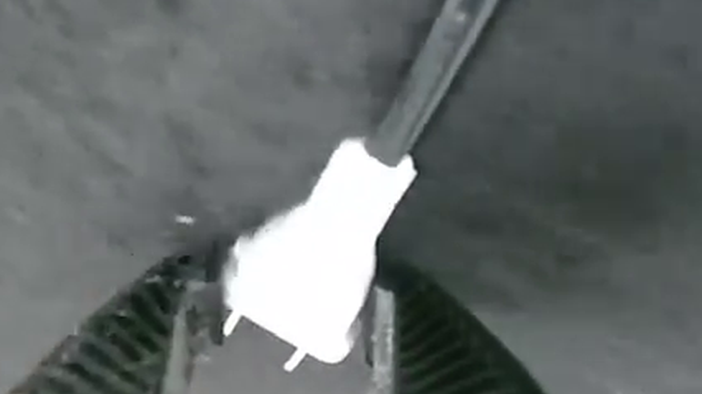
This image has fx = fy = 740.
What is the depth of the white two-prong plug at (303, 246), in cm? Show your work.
Actual size ≈ 1.9 cm
Edge pixels: (258, 229), (375, 273)
Apparent size = √((375 − 258)² + (273 − 229)²) = 125 px
Distance from the camera = focal length × actual size / apparent size = 740 × 1.9 / 125 = 11.2 cm
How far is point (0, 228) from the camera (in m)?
0.137
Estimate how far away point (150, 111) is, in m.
0.103
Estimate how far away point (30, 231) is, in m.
0.135
